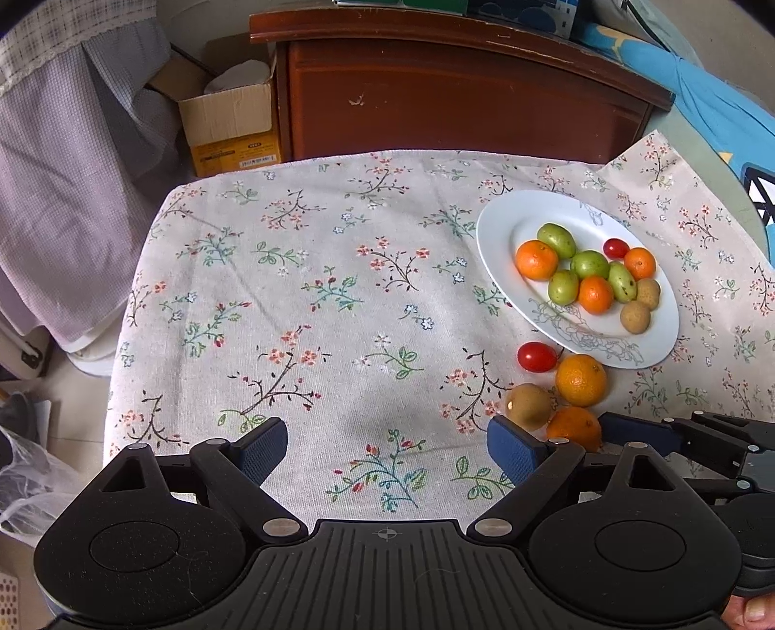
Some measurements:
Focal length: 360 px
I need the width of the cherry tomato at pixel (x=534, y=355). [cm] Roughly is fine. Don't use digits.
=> Two centimetres
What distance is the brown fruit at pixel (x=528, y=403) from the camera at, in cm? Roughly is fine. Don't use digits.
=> Nineteen centimetres
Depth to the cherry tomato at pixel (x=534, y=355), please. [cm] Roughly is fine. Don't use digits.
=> Twenty-two centimetres
